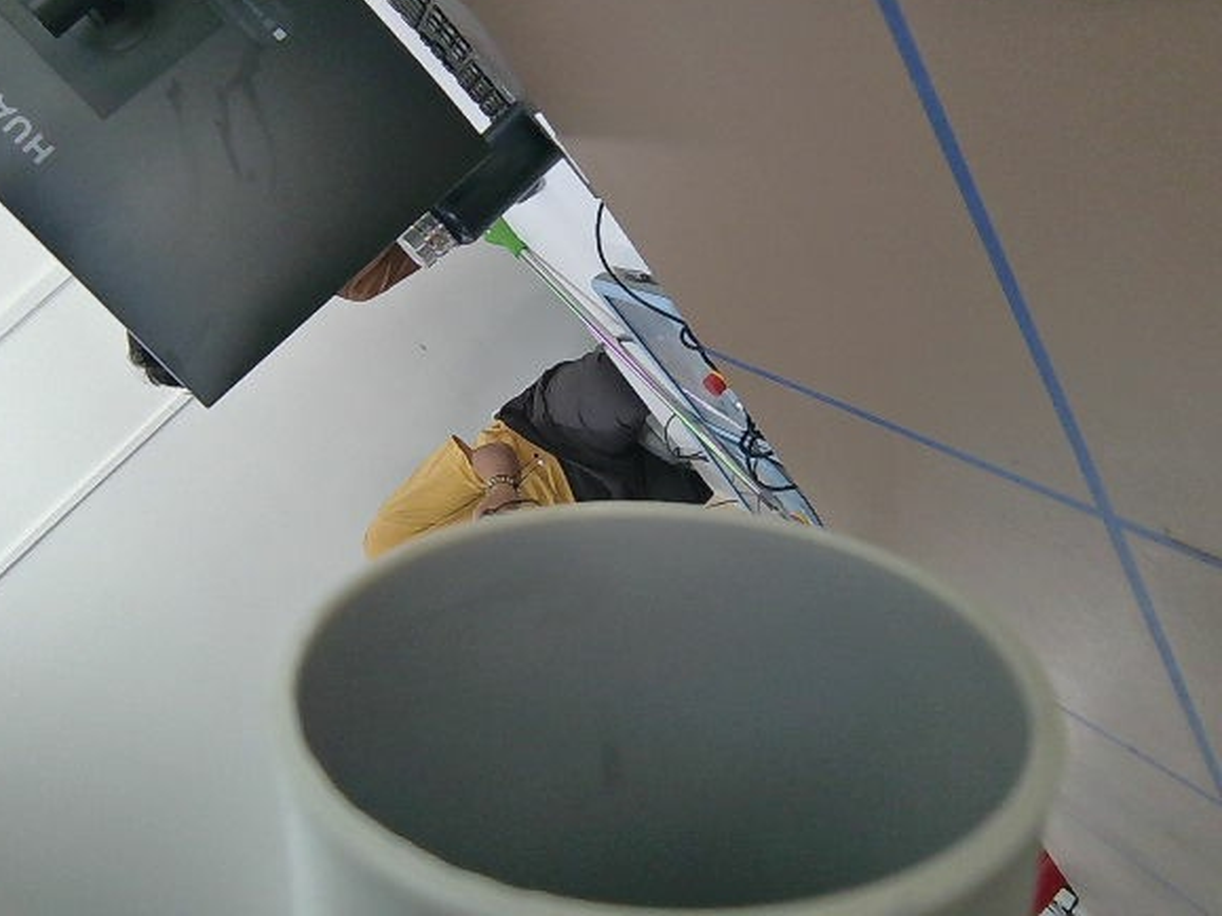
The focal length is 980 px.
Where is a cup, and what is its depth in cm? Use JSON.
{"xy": [585, 710], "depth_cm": 14.6}
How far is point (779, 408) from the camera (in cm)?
86.7
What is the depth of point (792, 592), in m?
0.139
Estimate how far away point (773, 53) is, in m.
0.477
